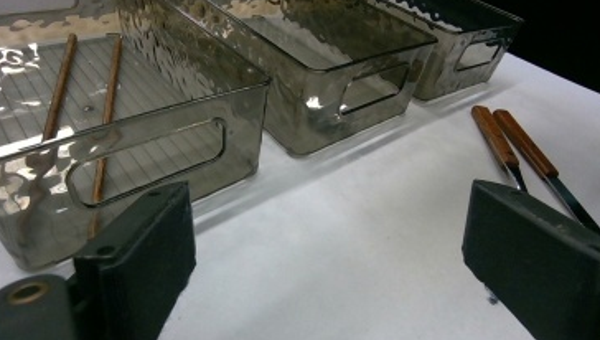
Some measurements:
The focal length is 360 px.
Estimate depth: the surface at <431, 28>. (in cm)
34.1
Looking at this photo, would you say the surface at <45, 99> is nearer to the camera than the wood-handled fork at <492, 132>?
yes
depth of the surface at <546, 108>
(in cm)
43.2
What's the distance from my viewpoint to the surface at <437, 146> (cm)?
33.0
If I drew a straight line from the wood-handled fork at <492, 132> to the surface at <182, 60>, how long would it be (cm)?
29.0
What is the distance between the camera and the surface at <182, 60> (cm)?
29.3
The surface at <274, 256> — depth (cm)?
21.3
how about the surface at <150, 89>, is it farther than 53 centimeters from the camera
no
